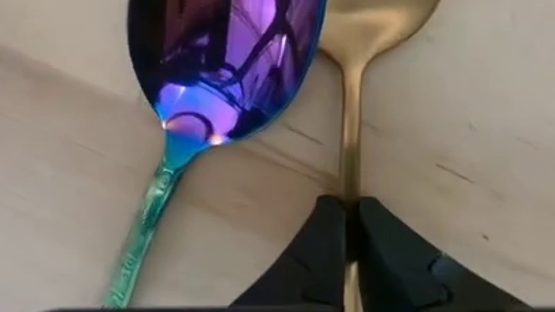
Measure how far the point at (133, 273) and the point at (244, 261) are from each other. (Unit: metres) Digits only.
0.025
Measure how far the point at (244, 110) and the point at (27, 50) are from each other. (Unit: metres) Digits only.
0.047
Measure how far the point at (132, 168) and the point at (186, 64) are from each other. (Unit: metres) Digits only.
0.026
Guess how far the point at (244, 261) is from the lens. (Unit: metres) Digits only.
0.098
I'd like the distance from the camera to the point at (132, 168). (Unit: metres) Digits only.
0.096
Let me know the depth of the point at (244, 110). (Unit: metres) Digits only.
0.087
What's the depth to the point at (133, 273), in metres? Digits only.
0.100
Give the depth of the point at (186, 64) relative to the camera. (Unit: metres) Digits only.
0.086
